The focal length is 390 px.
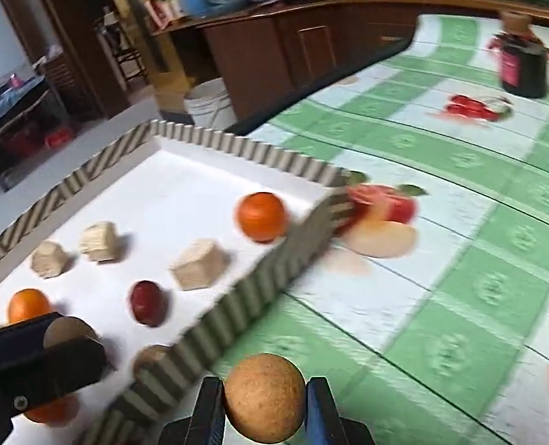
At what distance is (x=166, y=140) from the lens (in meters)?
0.356

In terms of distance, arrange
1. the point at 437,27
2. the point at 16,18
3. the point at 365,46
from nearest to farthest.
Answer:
the point at 437,27, the point at 365,46, the point at 16,18

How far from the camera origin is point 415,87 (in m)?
0.401

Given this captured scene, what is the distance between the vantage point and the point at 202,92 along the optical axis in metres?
1.920

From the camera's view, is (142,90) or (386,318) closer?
(386,318)

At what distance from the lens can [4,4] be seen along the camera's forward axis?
3.277 meters

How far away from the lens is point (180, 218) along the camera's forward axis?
285mm

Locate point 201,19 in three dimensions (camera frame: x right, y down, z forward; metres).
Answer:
(-0.300, -0.898, 1.511)

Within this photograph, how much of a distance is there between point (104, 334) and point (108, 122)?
11.783 feet

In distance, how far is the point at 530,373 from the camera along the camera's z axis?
0.461 ft

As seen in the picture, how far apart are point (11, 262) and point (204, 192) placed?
0.185 meters

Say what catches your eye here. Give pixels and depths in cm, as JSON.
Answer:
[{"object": "glossy green-checked counter", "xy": [475, 286], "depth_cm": 18.7}]

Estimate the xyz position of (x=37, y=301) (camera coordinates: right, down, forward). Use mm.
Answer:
(-157, 46, 219)

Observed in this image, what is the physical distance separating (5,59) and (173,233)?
16.672ft

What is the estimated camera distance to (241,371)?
0.108 meters

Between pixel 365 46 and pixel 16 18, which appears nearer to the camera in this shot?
pixel 365 46

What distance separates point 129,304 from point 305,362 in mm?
108

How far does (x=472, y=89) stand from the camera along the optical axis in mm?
375
